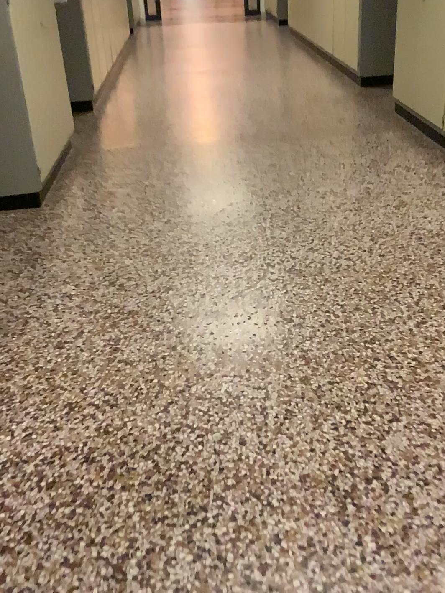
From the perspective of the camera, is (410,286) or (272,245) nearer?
(410,286)

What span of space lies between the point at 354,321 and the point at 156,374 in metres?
0.80

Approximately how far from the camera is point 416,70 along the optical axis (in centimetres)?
477

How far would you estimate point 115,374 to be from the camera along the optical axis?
2.40m

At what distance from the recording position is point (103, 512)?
1.83m

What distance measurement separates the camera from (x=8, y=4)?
11.4 ft

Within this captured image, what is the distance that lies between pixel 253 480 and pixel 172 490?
23 centimetres

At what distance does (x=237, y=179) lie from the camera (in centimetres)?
423

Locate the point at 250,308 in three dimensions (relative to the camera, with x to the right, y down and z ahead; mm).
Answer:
(115, 49, 2754)

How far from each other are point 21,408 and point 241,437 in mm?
745

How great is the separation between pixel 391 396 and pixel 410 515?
19.8 inches

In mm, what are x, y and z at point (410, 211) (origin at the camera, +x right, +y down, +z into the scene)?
(1022, -462, 3582)

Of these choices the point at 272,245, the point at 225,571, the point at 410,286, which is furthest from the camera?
the point at 272,245

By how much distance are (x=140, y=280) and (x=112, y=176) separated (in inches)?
62.9

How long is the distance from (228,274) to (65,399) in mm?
1039

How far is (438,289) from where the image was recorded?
2783 mm

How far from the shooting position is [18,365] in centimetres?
248

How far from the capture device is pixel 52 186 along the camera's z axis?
14.1 feet

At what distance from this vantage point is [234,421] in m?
2.13

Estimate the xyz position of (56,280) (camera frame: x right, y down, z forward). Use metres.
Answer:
(-0.76, -0.07, 3.07)

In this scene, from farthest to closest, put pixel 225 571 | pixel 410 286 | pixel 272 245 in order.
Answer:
1. pixel 272 245
2. pixel 410 286
3. pixel 225 571
